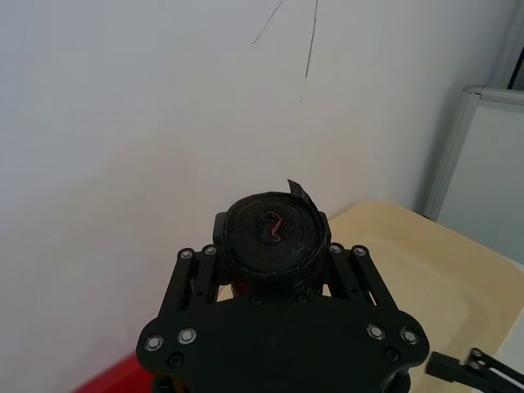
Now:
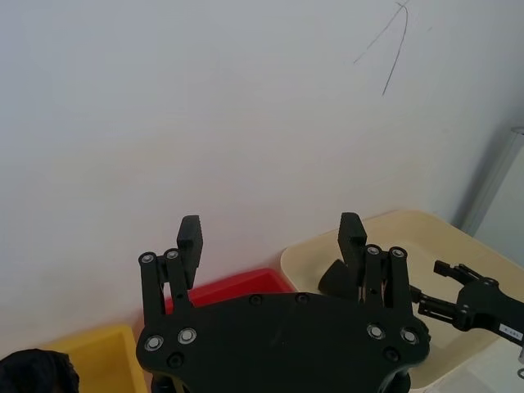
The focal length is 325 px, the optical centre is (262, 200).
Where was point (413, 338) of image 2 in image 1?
on the gripper
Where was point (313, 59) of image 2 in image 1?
[191, 47]
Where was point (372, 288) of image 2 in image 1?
on the gripper
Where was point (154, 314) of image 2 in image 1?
on the gripper
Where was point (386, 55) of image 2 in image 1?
[299, 26]
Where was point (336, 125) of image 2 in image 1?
[251, 128]
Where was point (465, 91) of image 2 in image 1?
[406, 57]
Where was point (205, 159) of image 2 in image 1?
[57, 216]
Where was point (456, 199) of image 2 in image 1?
[416, 176]
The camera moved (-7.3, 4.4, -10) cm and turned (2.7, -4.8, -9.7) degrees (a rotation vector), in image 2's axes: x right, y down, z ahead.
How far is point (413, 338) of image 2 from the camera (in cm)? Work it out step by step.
Match in image 1: it moves with the camera, so can't triangulate
Depth by eye ≈ 9.8 cm
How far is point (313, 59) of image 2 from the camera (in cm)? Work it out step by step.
Match in image 1: (191, 47)
Lens distortion: small
With the camera's turn undone = (191, 47) rotated by (-2.7, 4.8, 9.7) degrees = (245, 60)
Disparity in x = 245 − 313 = -68 px
Pixels from centre = 245 − 262 = -17 px
Depth = (focal length × move right − pixels from centre × move ahead) / disparity = (325 × (-7.3) − (-17) × (-10)) / (-68) = (-2372.5 − 170) / (-68) = -2542.5 / (-68) = 37.4 cm
